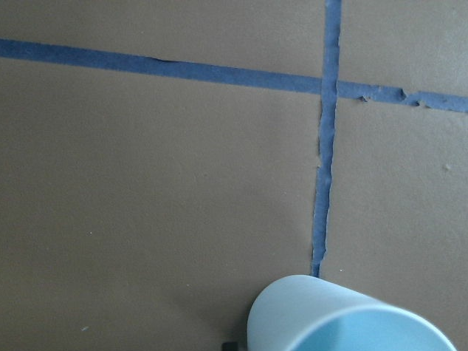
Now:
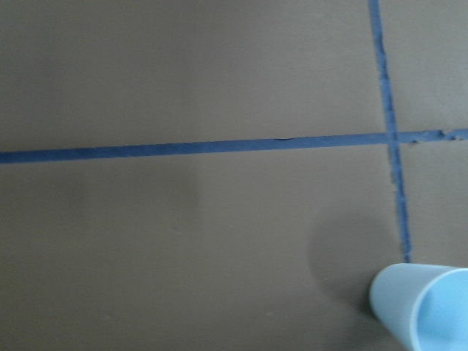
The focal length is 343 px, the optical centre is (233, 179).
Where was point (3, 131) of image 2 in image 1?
out of view
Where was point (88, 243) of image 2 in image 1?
out of view
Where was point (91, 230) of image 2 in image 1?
out of view
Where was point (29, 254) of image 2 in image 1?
out of view
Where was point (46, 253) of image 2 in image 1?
out of view
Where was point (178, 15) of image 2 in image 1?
out of view
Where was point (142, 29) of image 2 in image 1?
out of view
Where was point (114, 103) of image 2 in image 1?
out of view
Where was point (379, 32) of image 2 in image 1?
out of view
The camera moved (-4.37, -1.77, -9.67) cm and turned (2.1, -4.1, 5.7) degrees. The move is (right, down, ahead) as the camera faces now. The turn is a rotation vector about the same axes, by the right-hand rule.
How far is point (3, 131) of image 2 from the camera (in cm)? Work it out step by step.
In image 1: out of view, so can't triangulate
Depth ≈ 27.9 cm
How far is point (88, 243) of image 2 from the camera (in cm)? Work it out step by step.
In image 1: out of view, so can't triangulate
Depth ≈ 27.8 cm
